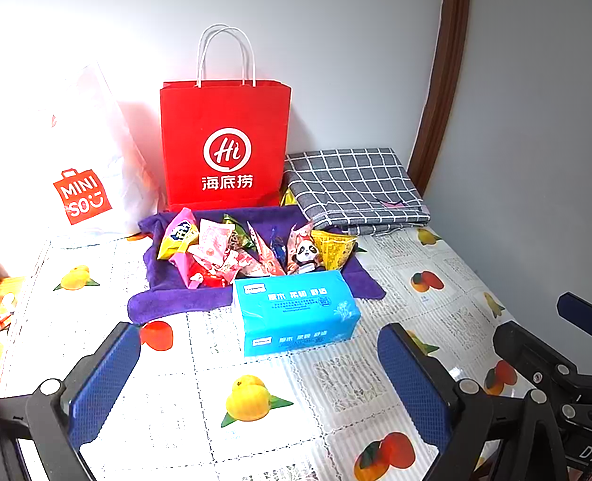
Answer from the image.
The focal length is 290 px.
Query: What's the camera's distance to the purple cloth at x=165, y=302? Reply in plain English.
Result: It's about 14.2 inches away.
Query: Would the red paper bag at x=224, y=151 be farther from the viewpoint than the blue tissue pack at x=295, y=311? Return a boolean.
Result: True
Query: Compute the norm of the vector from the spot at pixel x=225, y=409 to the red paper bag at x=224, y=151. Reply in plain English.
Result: Best guess: 16.1 inches.
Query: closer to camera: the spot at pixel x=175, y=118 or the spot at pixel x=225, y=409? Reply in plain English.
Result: The spot at pixel x=225, y=409.
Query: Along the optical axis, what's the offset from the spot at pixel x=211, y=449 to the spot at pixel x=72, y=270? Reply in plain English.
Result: Approximately 5.9 inches.
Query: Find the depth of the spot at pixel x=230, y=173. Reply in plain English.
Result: The depth is 20.4 inches.
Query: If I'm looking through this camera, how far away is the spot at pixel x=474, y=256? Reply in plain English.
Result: Roughly 27.6 inches from the viewpoint.
